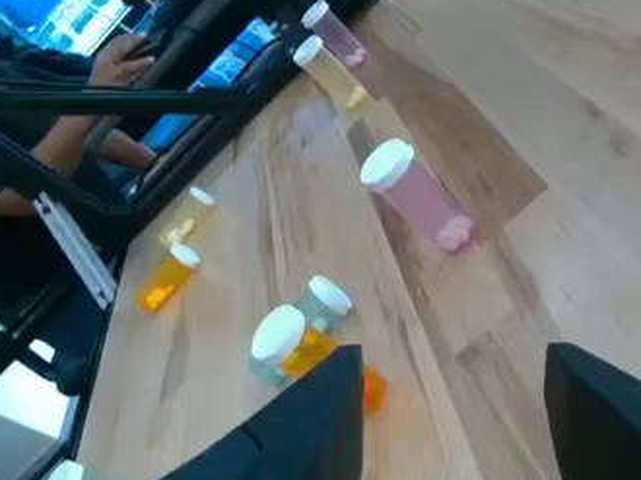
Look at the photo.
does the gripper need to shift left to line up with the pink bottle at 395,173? Yes
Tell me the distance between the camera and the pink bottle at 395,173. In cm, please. 28.4 centimeters
